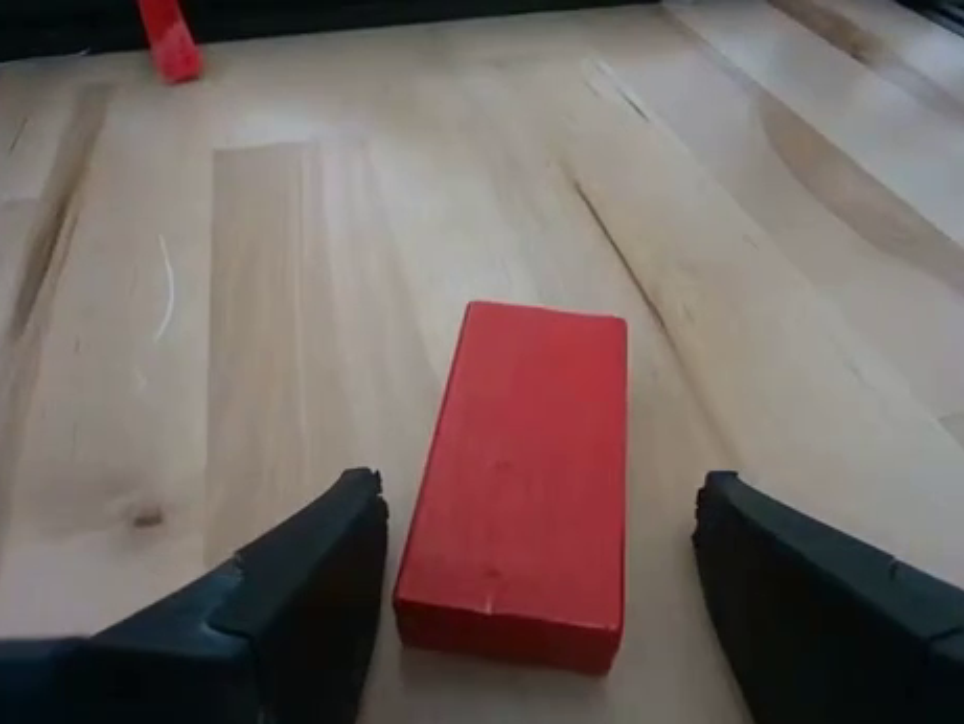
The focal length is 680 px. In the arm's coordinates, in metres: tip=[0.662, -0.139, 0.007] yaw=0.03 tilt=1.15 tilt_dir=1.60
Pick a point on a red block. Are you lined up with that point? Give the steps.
Red block: at (509, 584)
Going straight down, the gripper lands at: (543, 501)
Error right in the image ~ -0.007 m
Error up in the image ~ -0.020 m
Image right, in the arm's axes = (cos(yaw), sin(yaw)) = (cos(0.03), sin(0.03)) = (1.000, 0.030)
Image up, in the arm's axes = (-sin(yaw), cos(yaw)) = (-0.030, 1.000)
Move = error right * image right + error up * image up = -0.007 * (1.000, 0.030) + (-0.020) * (-0.030, 1.000) = (-0.006, -0.020) m
New position = tip + move = (0.662, -0.139) + (-0.006, -0.020) = (0.656, -0.159) m
Distance to move = sqrt((-0.006)**2 + (-0.020)**2) = 0.021 m
Lined up (within 0.02 m)? 0.021 >= 0.02, so no
